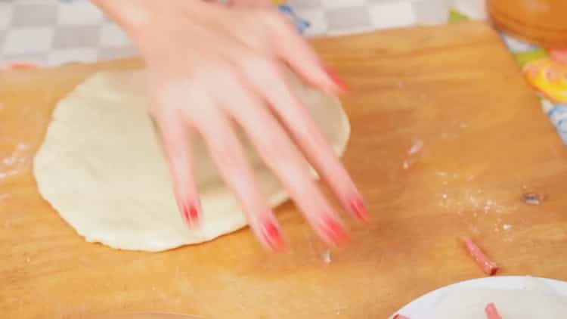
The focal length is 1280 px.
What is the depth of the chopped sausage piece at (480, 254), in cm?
73.3
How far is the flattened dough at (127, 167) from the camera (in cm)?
78.1
